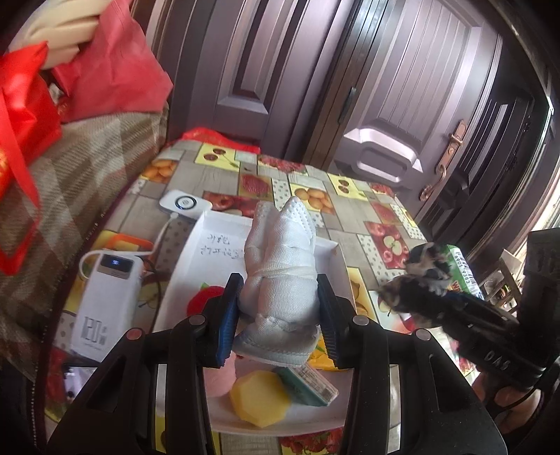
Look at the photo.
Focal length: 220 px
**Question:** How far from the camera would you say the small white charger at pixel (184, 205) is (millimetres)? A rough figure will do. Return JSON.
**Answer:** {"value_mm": 372}

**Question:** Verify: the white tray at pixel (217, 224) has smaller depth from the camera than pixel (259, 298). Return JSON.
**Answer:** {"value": false}

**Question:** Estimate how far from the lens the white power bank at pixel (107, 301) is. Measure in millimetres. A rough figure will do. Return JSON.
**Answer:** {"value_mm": 182}

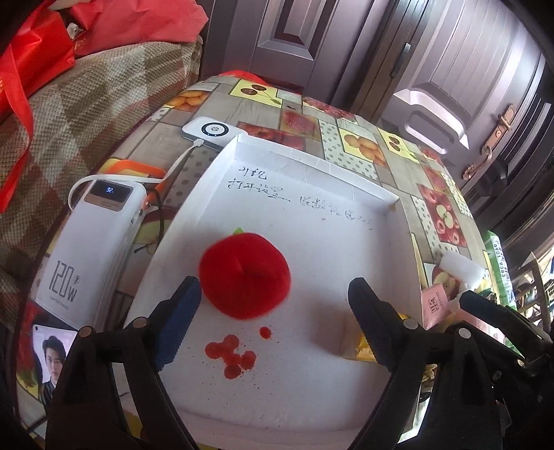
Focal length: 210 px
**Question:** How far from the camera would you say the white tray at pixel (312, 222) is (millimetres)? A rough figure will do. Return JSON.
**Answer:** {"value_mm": 250}

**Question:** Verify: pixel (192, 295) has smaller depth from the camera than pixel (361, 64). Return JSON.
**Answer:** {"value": true}

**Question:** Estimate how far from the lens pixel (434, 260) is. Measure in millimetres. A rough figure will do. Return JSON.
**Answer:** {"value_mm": 284}

